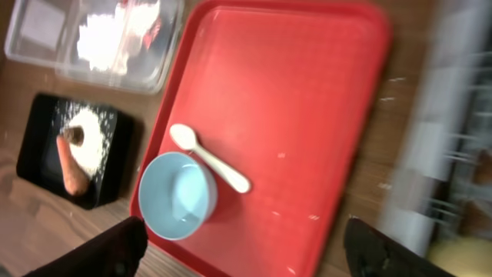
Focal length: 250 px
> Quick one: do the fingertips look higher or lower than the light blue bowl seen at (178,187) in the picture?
In the picture, the fingertips appear lower than the light blue bowl seen at (178,187).
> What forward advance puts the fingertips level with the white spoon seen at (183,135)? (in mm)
285 millimetres or so.
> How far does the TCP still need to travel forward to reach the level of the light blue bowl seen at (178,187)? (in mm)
About 252 millimetres, forward only.
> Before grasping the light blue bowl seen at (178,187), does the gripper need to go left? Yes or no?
yes
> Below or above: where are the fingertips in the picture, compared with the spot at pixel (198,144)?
The fingertips appear below the spot at pixel (198,144) in the picture.
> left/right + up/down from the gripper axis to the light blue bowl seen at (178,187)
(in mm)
Move the gripper 104 millimetres to the left and 162 millimetres down.
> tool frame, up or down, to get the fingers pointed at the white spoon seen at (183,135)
To aim directly at the white spoon seen at (183,135), the end effector must shift, in its own frame, down.
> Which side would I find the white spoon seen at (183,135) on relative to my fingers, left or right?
Left, as far as I can tell.
